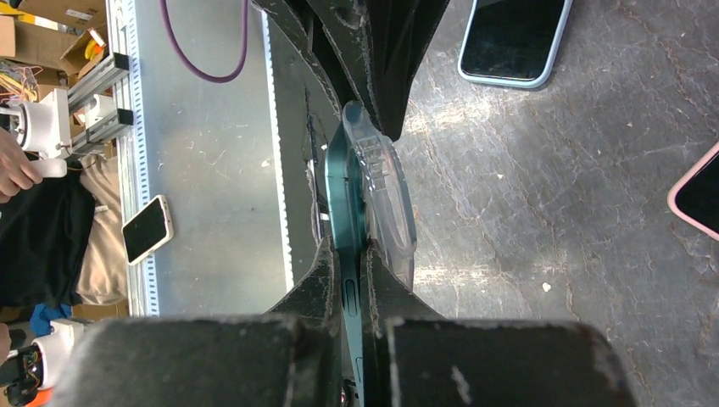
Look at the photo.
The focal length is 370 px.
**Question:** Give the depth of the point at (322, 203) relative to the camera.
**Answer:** Approx. 42.6 cm.

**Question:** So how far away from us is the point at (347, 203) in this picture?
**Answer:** Approx. 11.6 cm.

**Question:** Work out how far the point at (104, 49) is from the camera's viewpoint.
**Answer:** Approx. 230.9 cm.

